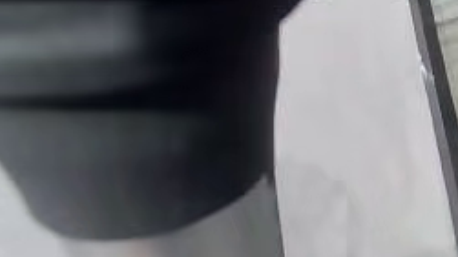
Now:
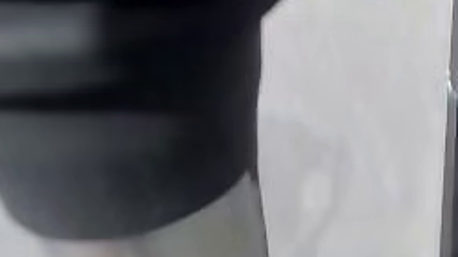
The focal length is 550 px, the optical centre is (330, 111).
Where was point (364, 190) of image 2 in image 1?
[366, 184]
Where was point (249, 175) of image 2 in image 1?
on the gripper
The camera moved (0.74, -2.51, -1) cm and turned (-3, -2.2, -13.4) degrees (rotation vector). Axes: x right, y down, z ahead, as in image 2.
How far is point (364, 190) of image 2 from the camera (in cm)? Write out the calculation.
In image 1: (366, 184)
Lens distortion: small
With the camera's turn undone = (366, 184) rotated by (3, 2.2, 13.4) degrees = (372, 164)
Parallax in y = 164 - 190 = -26 px
Pixels from centre = 164 - 111 = 53 px
Depth = (focal length · move down - pixels from centre · move ahead) / parallax = (550 · (-2.51) - 53 · (-1)) / (-26) = (-1380.5 - (-53)) / (-26) = -1327.5 / (-26) = 51.1 cm
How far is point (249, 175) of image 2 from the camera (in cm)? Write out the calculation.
In image 1: it moves with the camera, so can't triangulate
Estimated depth ≈ 8.1 cm
